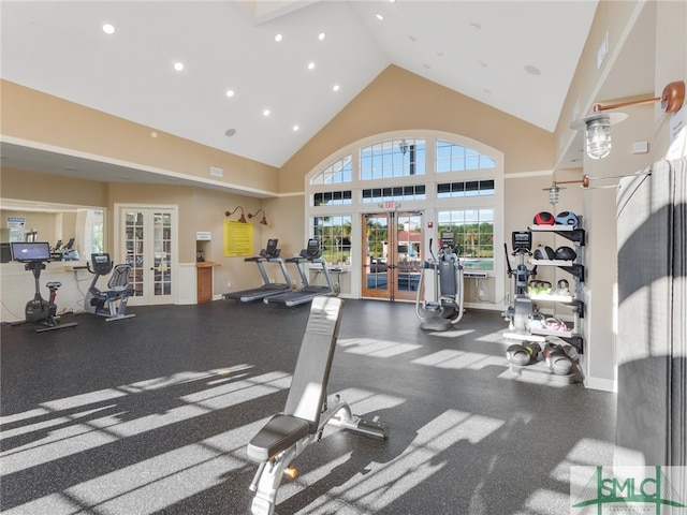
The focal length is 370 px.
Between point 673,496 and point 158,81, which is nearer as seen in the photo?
point 673,496

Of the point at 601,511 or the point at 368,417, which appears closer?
the point at 601,511

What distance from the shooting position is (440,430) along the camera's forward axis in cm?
278

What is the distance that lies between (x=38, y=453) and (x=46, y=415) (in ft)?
2.23

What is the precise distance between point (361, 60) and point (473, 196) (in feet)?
13.0

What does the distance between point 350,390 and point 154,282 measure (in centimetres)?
685

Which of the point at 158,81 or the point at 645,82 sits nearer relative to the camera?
the point at 645,82

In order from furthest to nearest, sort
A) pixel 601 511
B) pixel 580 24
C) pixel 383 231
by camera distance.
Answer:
pixel 383 231 > pixel 580 24 > pixel 601 511

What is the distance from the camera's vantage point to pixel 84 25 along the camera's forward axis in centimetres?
479

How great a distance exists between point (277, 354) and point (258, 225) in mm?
6551

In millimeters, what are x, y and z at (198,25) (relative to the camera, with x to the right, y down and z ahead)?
(-2206, -3525, 5543)

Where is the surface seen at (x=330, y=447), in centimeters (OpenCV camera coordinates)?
(-9, 134, 257)

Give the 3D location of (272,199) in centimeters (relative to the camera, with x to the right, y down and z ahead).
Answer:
(-208, -170, 1064)

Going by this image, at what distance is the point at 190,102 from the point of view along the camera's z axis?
677cm

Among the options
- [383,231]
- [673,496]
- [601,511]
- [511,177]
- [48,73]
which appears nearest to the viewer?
[673,496]

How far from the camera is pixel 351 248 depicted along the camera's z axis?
953cm

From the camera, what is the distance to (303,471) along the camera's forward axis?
2.30m

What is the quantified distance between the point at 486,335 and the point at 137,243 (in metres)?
7.73

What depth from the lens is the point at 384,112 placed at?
904 centimetres

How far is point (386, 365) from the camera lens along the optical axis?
170 inches

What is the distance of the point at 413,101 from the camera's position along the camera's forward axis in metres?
8.64

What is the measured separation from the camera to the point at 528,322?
414 centimetres

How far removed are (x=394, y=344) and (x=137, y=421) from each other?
3280 mm
